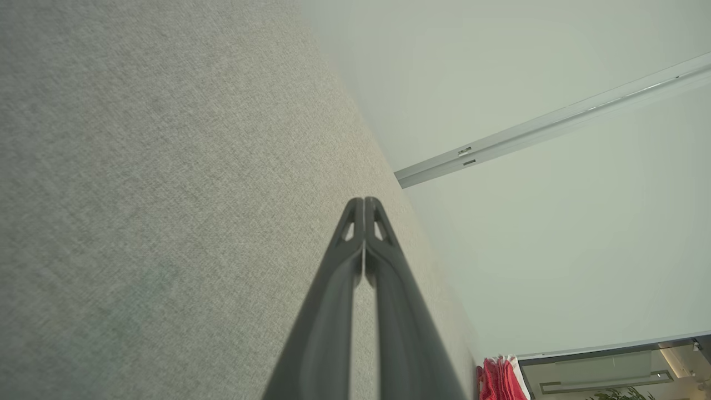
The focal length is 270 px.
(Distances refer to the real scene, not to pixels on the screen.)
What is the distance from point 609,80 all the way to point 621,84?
0.090ft

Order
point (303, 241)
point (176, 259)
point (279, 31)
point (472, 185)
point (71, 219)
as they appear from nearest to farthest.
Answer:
point (71, 219) < point (176, 259) < point (303, 241) < point (279, 31) < point (472, 185)

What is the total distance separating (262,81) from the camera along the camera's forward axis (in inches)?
8.89

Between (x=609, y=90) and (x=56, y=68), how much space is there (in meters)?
0.81

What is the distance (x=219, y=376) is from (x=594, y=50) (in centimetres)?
76.3

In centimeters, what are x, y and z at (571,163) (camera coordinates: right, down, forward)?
(52.5, -6.9, 64.5)

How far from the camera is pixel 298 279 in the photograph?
195 millimetres

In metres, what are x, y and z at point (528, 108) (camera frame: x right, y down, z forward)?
(0.396, -0.193, 0.611)

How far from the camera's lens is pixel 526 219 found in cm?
76.1

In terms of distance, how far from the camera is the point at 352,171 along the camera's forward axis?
12.40 inches

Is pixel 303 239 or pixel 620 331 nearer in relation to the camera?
pixel 303 239

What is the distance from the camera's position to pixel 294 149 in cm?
23.4

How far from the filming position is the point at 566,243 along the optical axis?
0.76 m

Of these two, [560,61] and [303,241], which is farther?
[560,61]

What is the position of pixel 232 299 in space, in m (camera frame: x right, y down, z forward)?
(-0.069, 0.061, 0.152)

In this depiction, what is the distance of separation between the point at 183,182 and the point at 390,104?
0.62 m

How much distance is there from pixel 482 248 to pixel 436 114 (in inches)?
17.96

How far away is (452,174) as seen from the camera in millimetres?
765

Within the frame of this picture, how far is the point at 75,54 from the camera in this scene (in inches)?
4.62

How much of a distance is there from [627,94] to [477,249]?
54.0cm

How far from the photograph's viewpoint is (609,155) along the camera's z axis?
611mm

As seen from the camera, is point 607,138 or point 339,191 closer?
point 339,191

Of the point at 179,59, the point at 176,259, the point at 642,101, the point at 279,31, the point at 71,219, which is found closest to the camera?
the point at 71,219
